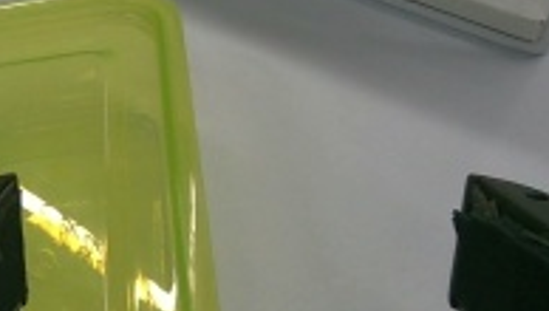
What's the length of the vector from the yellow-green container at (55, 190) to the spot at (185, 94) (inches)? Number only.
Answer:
2.4
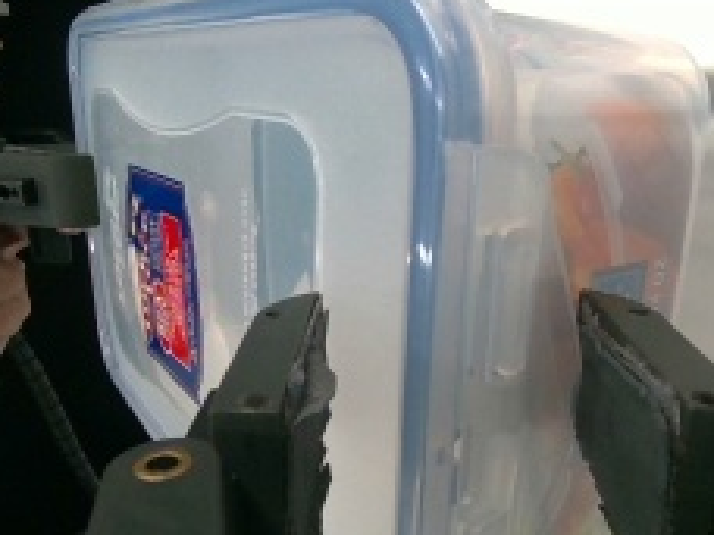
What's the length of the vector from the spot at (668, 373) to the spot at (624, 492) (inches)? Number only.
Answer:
0.7
